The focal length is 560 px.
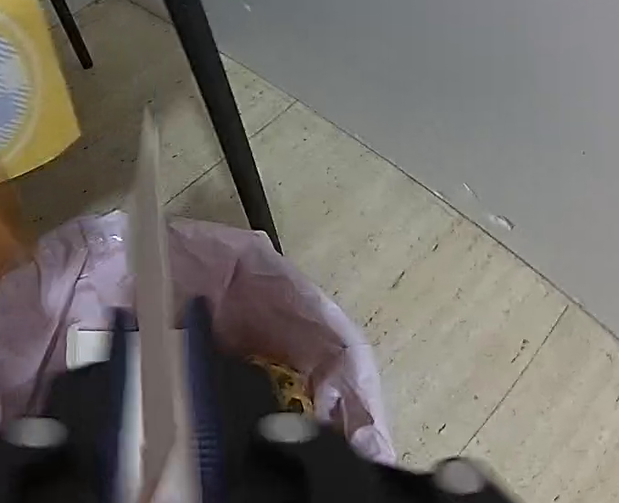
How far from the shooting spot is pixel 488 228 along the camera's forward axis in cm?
66.3

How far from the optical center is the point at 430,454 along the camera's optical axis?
55.1 centimetres

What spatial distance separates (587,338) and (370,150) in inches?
14.51

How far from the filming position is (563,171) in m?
0.519

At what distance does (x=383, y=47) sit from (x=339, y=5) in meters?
0.068

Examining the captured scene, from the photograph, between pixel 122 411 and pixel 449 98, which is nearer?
pixel 122 411

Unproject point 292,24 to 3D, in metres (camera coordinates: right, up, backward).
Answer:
(-0.012, 0.279, -0.663)

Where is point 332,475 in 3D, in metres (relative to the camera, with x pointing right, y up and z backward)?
(0.005, -0.031, -0.074)

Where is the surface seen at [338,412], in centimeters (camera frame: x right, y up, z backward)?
(2.1, -9.4, -32.5)

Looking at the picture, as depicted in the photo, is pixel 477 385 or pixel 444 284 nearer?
pixel 477 385

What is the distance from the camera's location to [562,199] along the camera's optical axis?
0.543m

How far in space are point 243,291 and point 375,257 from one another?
329 mm

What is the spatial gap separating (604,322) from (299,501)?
2.110ft

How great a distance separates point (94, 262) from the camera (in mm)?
336

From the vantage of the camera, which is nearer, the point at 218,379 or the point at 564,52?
the point at 218,379

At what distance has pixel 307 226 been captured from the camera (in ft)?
2.225

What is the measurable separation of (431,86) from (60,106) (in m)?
0.431

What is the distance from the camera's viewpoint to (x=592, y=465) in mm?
537

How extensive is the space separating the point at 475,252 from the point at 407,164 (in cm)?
14.0

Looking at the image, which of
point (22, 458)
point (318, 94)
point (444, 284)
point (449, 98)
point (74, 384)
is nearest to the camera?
point (22, 458)

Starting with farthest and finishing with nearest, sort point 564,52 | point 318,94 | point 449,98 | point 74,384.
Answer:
point 318,94, point 449,98, point 564,52, point 74,384

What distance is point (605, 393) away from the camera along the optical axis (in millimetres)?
575

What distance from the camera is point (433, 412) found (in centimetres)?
57.1
